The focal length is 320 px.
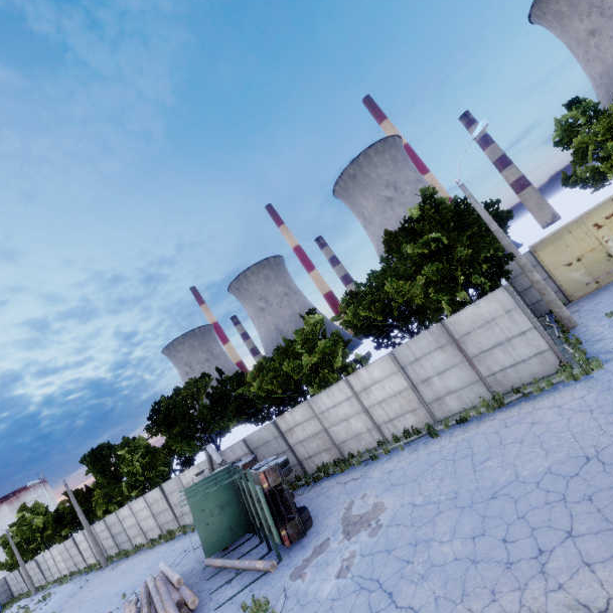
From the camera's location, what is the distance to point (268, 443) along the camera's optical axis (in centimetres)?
1939

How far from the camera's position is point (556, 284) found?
59.9 ft

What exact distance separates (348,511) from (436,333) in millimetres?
7929

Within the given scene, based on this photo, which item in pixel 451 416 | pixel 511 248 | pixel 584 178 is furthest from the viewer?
pixel 584 178

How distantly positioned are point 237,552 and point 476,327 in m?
14.7

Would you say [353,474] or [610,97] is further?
[610,97]

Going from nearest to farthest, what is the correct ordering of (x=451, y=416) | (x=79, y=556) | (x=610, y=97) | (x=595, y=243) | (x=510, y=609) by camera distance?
(x=510, y=609)
(x=451, y=416)
(x=595, y=243)
(x=79, y=556)
(x=610, y=97)

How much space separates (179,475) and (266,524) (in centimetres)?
1589

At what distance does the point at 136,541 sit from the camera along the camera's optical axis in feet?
96.5

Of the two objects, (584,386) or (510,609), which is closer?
(510,609)

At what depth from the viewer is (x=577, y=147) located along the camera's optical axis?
27.7 m

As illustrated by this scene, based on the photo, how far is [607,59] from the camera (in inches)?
2584

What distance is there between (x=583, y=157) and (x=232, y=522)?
38.2 meters

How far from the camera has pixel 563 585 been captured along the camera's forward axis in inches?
210

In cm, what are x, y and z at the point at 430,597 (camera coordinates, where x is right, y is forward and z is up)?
(260, 666, -609)

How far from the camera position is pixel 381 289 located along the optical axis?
1871 centimetres

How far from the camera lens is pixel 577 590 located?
514cm

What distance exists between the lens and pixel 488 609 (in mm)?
5721

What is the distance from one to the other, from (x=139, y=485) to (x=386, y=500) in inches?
1122

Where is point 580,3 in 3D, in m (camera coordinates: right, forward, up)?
(56.12, 65.23, 61.99)

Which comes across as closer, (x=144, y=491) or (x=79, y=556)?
(x=144, y=491)

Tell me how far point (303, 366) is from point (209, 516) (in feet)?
29.7

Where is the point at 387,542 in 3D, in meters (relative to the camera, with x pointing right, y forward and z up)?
(2.30, 9.10, -6.71)
